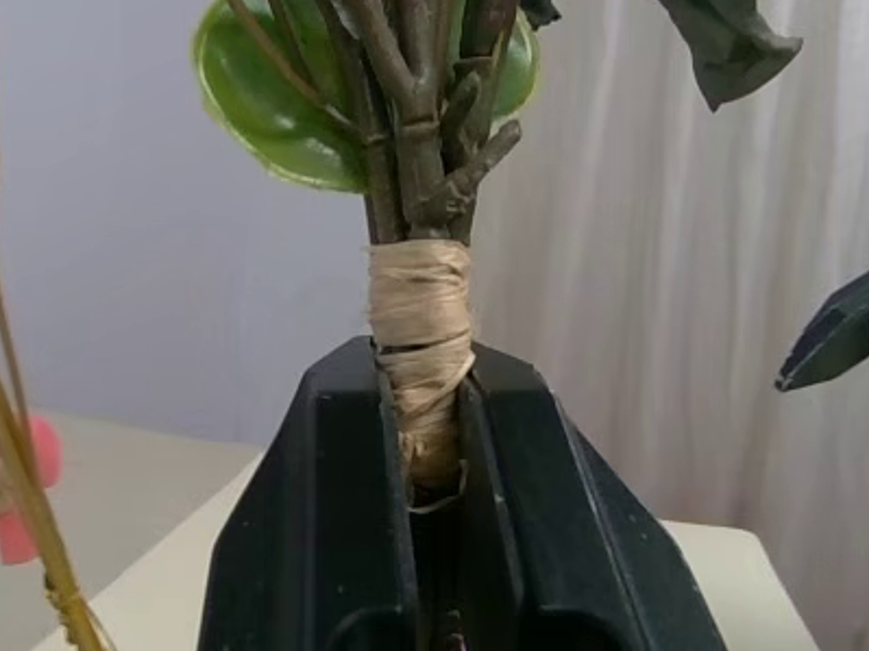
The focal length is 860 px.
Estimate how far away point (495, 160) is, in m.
0.10
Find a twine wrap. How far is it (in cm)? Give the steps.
Location: (419, 279)
Edges: (418, 240), (428, 486)
Span in pixels = sqrt((428 - 418)^2 + (486 - 240)^2) = 246 px
Actual span ≈ 2.5 cm
Distance from the camera = focal length * actual span / span in pixels = 860 * 2.5 / 246 = 8.7 cm
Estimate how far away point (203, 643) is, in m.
0.06
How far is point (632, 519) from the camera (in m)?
0.07
